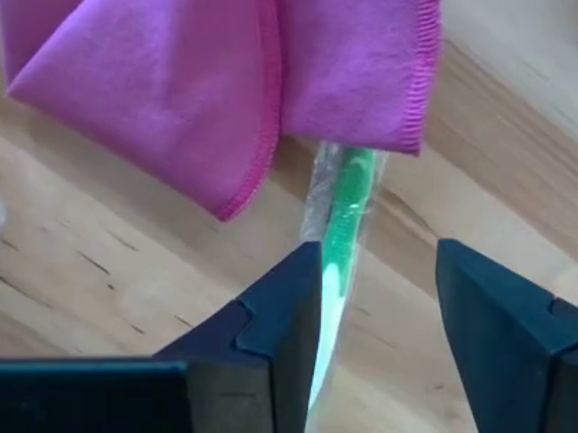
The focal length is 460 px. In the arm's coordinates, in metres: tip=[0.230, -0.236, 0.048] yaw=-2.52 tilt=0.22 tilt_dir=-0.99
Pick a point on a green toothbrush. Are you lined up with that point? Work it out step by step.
Green toothbrush: at (344, 212)
Going straight down, the gripper lands at: (371, 206)
Offset right in the picture ≈ -0.010 m
Offset up in the picture ≈ -0.002 m
Picture right, in the arm's axes = (cos(yaw), sin(yaw)) = (cos(-2.52), sin(-2.52)) = (-0.813, -0.582)
Picture up, in the arm's axes = (-sin(yaw), cos(yaw)) = (0.582, -0.813)
Move = offset right × picture right + offset up × picture up = -0.010 × (-0.813, -0.582) + (-0.002) × (0.582, -0.813) = (0.007, 0.007) m
New position = tip + move = (0.230, -0.236) + (0.007, 0.007) = (0.237, -0.229) m
Distance to move = √(0.007² + 0.007²) = 0.010 m
Lined up (within 0.02 m)? 0.010 < 0.02, so yes
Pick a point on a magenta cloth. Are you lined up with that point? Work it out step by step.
Magenta cloth: at (220, 27)
Going straight down, the gripper lands at: (371, 206)
Offset right in the picture ≈ -0.048 m
Offset up in the picture ≈ 0.059 m
Picture right, in the arm's axes = (cos(yaw), sin(yaw)) = (cos(-2.52), sin(-2.52)) = (-0.813, -0.582)
Picture up, in the arm's axes = (-sin(yaw), cos(yaw)) = (0.582, -0.813)
Move = offset right × picture right + offset up × picture up = -0.048 × (-0.813, -0.582) + 0.059 × (0.582, -0.813) = (0.073, -0.020) m
New position = tip + move = (0.230, -0.236) + (0.073, -0.020) = (0.303, -0.256) m
Distance to move = √(0.073² + (-0.020)²) = 0.076 m
Lined up (within 0.02 m)? 0.076 ≥ 0.02, so no
